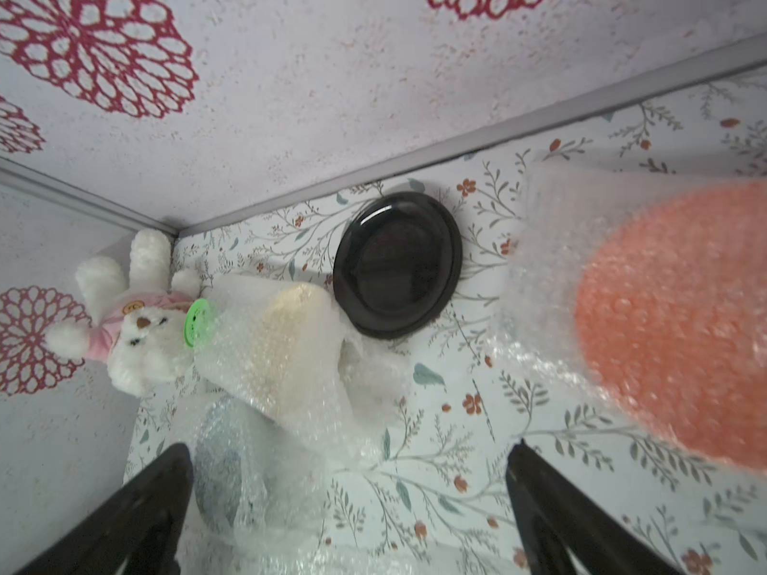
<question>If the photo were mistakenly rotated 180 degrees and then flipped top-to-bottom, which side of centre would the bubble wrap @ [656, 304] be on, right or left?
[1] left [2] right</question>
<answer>1</answer>
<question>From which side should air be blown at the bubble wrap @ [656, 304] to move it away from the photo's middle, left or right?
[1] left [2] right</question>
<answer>1</answer>
